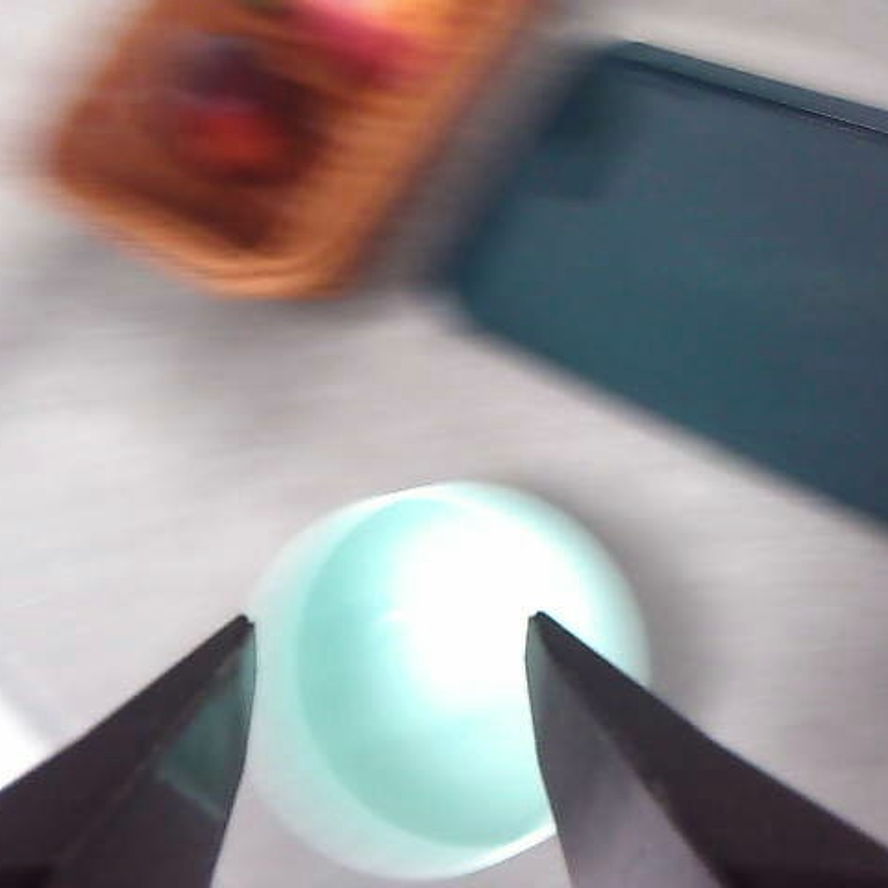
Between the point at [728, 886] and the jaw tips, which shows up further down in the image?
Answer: the point at [728, 886]
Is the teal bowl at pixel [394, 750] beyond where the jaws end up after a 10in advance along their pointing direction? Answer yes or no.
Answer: no
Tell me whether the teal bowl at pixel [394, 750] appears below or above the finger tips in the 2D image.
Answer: below
